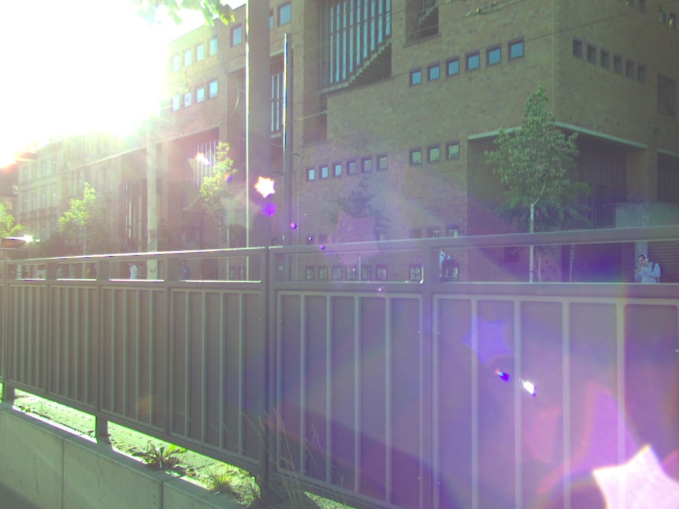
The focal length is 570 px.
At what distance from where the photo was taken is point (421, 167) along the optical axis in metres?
31.6

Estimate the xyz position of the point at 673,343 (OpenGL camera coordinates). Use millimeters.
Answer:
(5838, -1512, -9857)

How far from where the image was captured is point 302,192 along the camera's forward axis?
125 feet

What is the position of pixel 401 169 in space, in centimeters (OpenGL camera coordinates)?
(355, 469, -3254)

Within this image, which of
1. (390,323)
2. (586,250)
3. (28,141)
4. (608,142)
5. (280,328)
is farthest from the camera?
(586,250)

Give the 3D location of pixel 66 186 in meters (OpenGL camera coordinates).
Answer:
(-30.20, 7.33, -63.73)

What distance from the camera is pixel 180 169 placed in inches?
1986

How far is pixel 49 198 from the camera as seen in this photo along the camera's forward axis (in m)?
66.7

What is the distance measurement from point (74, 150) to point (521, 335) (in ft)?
203

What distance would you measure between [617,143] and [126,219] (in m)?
40.0

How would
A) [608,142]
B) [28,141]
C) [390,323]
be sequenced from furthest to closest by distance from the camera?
[608,142]
[390,323]
[28,141]

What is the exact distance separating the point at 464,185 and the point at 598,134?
23.2 feet

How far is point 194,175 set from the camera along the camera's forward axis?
161 feet

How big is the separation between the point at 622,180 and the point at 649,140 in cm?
247

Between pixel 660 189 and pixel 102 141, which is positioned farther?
pixel 102 141

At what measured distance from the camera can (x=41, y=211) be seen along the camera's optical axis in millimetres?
68315

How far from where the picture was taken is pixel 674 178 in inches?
1409

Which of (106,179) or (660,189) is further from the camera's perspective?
(106,179)

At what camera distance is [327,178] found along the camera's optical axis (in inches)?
1580

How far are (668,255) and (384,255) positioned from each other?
1546cm

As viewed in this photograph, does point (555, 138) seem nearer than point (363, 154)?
Yes

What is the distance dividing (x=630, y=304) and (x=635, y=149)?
21948 mm

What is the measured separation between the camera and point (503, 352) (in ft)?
33.2
